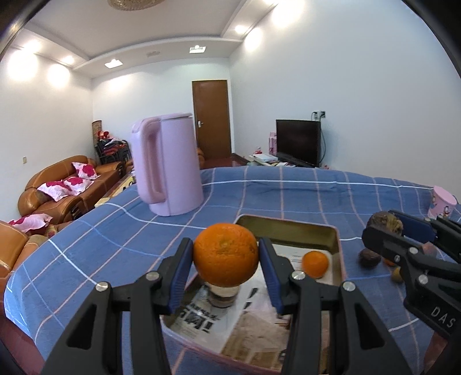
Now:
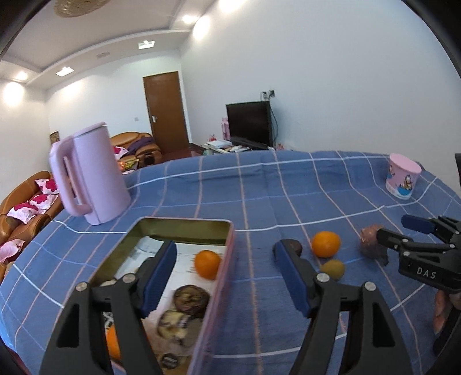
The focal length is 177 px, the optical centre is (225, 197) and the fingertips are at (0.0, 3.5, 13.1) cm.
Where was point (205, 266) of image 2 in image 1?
[316, 265]
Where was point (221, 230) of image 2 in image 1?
[318, 236]
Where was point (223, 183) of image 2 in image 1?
[301, 195]
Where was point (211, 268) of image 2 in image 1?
[322, 267]
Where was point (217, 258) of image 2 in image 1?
[325, 259]
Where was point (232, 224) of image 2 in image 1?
[337, 230]
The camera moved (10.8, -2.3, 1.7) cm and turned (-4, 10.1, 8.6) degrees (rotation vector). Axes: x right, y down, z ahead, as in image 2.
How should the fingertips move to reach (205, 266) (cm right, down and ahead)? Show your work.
Same point in image 1: (316, 265)
Lens distortion: too large to triangulate
Depth ≈ 18.6 cm
Right of the camera ≈ -2.2 cm
Down from the camera ≈ 7.8 cm
From the fingertips = (right, down, depth) - fingertips = (-2.2, 7.8, 18.6) - (0.0, 3.5, 13.1) = (-2.2, 4.3, 5.5) cm
Is that point where the fingertips would close? no
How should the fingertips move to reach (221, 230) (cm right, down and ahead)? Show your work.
Same point in image 1: (318, 236)
Lens distortion: too large to triangulate
Depth ≈ 22.9 cm
Right of the camera = (x - centre x) * depth / focal length = (221 - 225) * 22.9 / 177 = -0.5 cm
Down from the camera = (y - centre y) * depth / focal length = (230 - 197) * 22.9 / 177 = 4.3 cm
From the fingertips = (right, down, depth) - fingertips = (-0.5, 4.3, 22.9) - (0.0, 3.5, 13.1) = (-0.5, 0.8, 9.8) cm
Is that point where the fingertips would close? no
